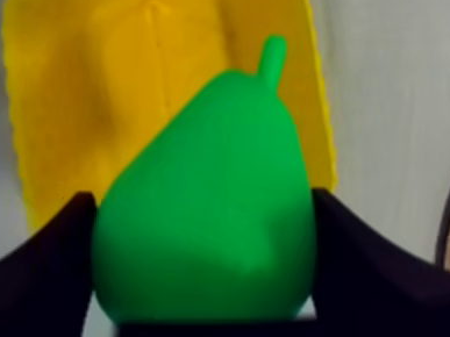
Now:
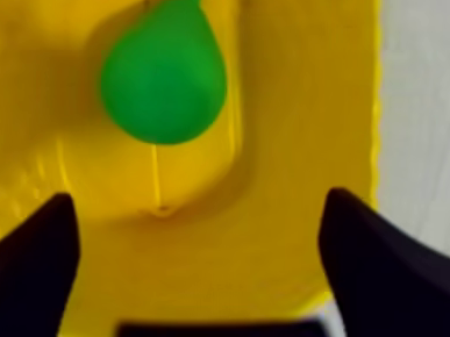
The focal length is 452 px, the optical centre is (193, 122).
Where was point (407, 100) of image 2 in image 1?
[367, 95]
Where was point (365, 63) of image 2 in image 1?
[307, 55]
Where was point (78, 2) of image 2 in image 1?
[107, 47]
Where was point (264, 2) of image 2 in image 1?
[242, 33]
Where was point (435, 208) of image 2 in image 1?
[408, 182]
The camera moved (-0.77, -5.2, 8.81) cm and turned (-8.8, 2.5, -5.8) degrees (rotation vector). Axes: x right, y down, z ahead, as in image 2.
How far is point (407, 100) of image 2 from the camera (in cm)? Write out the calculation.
In image 1: (367, 95)
Lens distortion: too large to triangulate
Estimated depth ≈ 29.2 cm
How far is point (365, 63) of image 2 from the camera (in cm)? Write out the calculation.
In image 1: (307, 55)
Lens distortion: too large to triangulate
Estimated depth ≈ 18.1 cm
